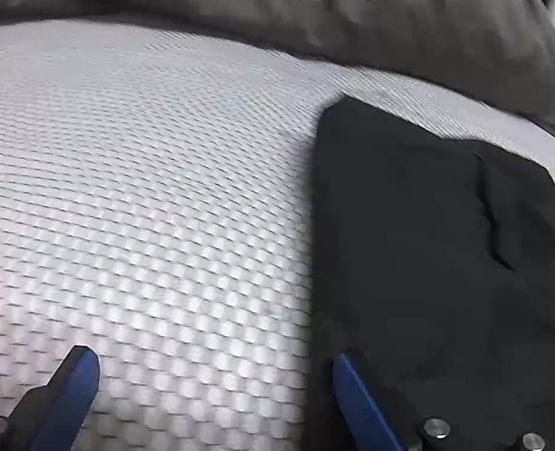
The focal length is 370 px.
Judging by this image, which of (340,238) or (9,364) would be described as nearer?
(9,364)

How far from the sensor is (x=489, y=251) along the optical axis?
174mm

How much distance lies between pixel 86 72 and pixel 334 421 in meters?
0.323

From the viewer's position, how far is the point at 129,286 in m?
0.143

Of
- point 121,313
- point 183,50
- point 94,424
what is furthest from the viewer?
point 183,50

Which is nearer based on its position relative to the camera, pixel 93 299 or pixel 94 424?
pixel 94 424

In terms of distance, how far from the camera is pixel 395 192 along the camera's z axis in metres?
0.185

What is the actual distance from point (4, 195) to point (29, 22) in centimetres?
41.3

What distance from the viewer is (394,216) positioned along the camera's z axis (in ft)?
0.570

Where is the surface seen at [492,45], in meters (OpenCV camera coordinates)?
(0.301, -0.246, 0.395)

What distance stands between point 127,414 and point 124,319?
0.127 ft

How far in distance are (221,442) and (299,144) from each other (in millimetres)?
195

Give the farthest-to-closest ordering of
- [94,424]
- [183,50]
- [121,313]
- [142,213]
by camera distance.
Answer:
[183,50]
[142,213]
[121,313]
[94,424]

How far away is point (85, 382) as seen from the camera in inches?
3.71

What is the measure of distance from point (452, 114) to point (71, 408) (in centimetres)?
44.4

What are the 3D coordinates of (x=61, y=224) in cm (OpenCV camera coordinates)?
(-10.3, -0.2, 15.4)

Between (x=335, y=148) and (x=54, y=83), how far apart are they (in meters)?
0.236

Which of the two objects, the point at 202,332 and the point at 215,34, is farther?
the point at 215,34

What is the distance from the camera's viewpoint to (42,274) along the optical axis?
13.4 cm

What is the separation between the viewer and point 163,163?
0.665 ft

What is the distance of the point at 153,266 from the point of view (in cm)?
15.4

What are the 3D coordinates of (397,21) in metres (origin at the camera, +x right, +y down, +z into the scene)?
(0.158, -0.255, 0.394)

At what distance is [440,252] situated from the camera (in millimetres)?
164
